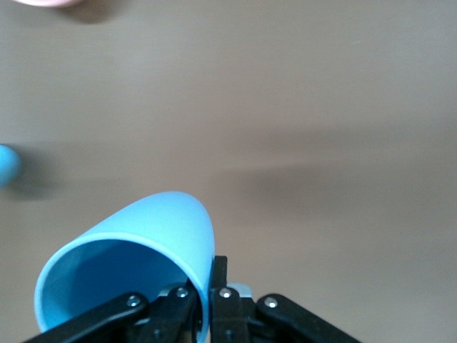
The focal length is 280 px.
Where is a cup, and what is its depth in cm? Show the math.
Pixel: (154, 244)
Opposite edges: (51, 257), (210, 268)
Span in pixels = sqrt((210 - 51)^2 + (268 - 257)^2) = 159 px
Actual span: about 7.1 cm
Depth = focal length * actual span / span in pixels = 280 * 7.1 / 159 = 12.5 cm
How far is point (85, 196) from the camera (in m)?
0.413
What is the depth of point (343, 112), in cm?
38.1
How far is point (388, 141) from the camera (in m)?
0.394
